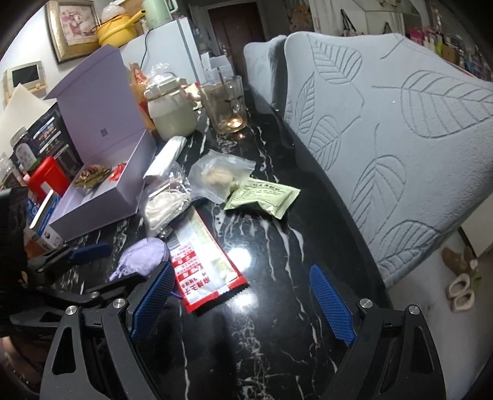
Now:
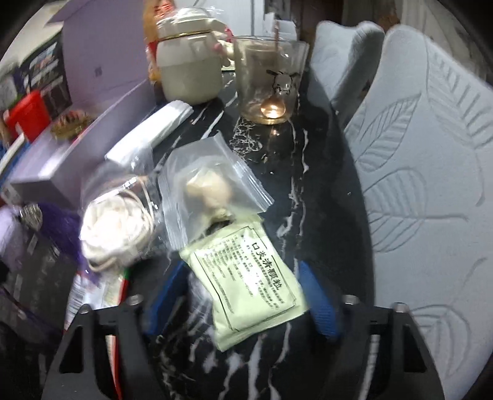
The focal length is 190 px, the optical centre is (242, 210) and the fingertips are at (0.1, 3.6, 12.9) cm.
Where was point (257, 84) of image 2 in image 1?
[219, 112]
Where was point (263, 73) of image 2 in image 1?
[222, 103]
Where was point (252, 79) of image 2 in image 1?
[215, 109]
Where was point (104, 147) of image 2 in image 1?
[140, 173]
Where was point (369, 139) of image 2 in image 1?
[299, 115]
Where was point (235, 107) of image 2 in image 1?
[210, 131]
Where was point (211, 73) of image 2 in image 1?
[189, 114]
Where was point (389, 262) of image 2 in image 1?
[335, 169]
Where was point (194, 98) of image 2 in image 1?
[183, 133]
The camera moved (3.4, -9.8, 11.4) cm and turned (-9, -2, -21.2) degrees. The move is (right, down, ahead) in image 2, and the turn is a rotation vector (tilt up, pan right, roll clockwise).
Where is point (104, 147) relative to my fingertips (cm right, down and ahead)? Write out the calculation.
In image 1: (140, 173)
Lens distortion: too large to triangulate
Estimated depth ≈ 17.2 cm
Right of the camera ≈ -16.4 cm
Down from the camera ≈ -7.4 cm
Offset = (right, down, depth) - fingertips = (-16.4, -7.4, 17.2) - (0.1, 3.6, 12.9) = (-16.5, -11.0, 4.3) cm
Would the fingertips close on that exact spot? no
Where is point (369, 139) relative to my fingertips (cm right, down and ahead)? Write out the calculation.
In image 1: (299, 115)
Lens distortion: large, but it has little effect on this depth
With the camera's turn undone = (299, 115) rotated by (9, 2, 21.2) degrees = (351, 106)
Shift in y = 106 - 139 = -33 px
Pixels from centre = 106 - 210 = -104 px
Depth = (focal length · move down - pixels from centre · move ahead) / shift = (190 · (-9.8) - (-104) · 11.4) / (-33) = (-1862 - (-1185.6)) / (-33) = -676.4 / (-33) = 20.5 cm
Right of the camera ≈ 17.4 cm
Down from the camera ≈ -9.6 cm
Offset = (right, down, depth) - fingertips = (17.4, -9.6, 20.5) - (0.1, 3.6, 12.9) = (17.3, -13.2, 7.6) cm
Would the fingertips close on that exact spot? no
